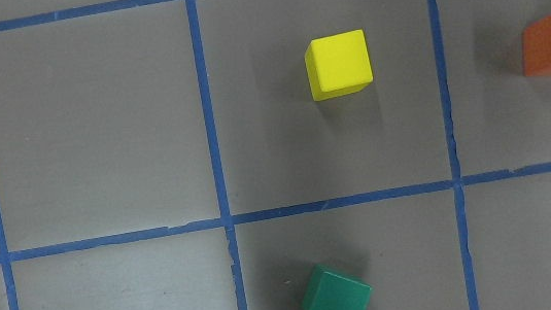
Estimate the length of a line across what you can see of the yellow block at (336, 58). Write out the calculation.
Actual size: about 5.4 cm
Endpoints: (331, 36), (344, 93)
Size in pixels = sqrt((344 - 331)^2 + (93 - 36)^2) = 58 px
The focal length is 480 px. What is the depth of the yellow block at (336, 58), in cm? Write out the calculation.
Distance from the camera = focal length * actual size / size in pixels = 480 * 5.4 / 58 = 44.7 cm
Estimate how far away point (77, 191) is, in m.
0.50
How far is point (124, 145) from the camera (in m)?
0.50
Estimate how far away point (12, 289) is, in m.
0.51
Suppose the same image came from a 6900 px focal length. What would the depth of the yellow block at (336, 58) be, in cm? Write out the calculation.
Distance from the camera = focal length * actual size / size in pixels = 6900 * 5.4 / 58 = 642.4 cm
